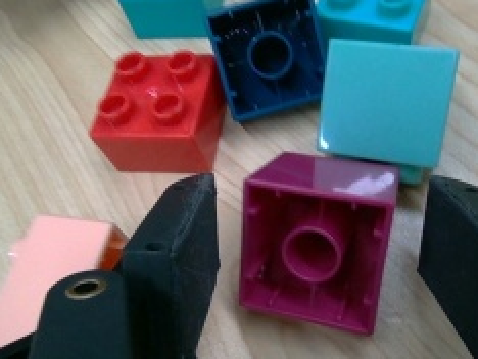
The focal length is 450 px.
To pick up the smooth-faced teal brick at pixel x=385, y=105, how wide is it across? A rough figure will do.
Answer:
around 0.03 metres
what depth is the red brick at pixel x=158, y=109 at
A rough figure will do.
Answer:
around 0.12 metres
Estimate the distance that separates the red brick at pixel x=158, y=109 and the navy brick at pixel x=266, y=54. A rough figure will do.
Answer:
around 0.04 metres
